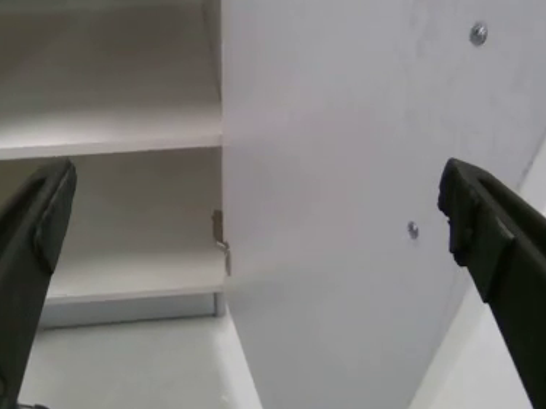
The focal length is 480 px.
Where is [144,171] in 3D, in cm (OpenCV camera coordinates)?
(-24.9, -6.4, 89.7)

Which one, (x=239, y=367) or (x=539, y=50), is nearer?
(x=539, y=50)

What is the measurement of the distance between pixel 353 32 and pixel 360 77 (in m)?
0.03

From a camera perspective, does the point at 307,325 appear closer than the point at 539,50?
No

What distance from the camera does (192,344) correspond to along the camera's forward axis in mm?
810

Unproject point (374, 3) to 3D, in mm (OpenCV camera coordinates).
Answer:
(49, -98, 235)

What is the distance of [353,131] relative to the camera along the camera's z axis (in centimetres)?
27.4

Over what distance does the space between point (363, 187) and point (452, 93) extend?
0.284 feet

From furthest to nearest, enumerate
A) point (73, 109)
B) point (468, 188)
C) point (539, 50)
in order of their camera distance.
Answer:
point (73, 109)
point (539, 50)
point (468, 188)

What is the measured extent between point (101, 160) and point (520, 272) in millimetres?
901

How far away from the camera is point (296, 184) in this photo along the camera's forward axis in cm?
37.2

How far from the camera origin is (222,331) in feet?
2.72

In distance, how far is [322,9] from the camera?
28.3 centimetres

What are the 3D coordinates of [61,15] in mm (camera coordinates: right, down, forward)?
(-388, -347, 825)

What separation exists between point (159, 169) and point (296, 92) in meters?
0.61

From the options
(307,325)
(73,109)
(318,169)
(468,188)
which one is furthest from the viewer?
(73,109)

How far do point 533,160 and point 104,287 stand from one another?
0.68m

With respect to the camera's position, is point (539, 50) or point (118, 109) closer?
point (539, 50)

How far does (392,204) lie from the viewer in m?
0.25

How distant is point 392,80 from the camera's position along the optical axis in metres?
0.23

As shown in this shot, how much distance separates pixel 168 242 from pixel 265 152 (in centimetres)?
41.4

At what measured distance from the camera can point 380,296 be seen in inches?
11.34

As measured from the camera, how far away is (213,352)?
0.80 metres
